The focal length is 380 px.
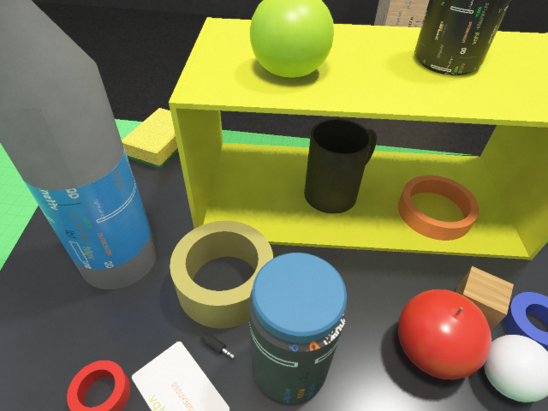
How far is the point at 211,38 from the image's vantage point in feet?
1.413

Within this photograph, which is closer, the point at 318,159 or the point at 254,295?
the point at 254,295

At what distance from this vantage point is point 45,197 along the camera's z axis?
0.324m

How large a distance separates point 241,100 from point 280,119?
1.836 metres

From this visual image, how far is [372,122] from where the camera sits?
2.134 meters

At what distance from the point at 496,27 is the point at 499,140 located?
23.8cm

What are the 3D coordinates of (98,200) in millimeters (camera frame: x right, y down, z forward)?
(-155, -4, 339)

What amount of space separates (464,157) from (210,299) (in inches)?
17.79

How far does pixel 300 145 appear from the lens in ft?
2.024

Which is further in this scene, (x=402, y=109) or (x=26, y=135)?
(x=402, y=109)

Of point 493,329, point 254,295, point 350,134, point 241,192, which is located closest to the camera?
point 254,295

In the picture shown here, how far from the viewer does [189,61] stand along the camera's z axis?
15.39 inches

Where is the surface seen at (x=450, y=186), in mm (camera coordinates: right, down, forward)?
(239, -26, 519)

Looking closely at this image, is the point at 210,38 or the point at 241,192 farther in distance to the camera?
the point at 241,192

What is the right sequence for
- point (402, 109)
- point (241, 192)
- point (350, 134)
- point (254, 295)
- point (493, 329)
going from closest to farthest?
point (254, 295) → point (402, 109) → point (493, 329) → point (350, 134) → point (241, 192)

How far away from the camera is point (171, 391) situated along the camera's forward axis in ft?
1.170

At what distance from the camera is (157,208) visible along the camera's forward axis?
51.5cm

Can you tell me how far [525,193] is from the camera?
48.1 cm

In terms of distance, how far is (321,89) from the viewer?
36.0 centimetres

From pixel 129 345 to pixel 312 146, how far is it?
0.962 feet

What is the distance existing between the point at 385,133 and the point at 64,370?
6.432 ft

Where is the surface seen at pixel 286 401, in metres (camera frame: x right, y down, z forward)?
(0.011, 0.174, 0.342)

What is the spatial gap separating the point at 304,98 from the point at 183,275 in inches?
8.26
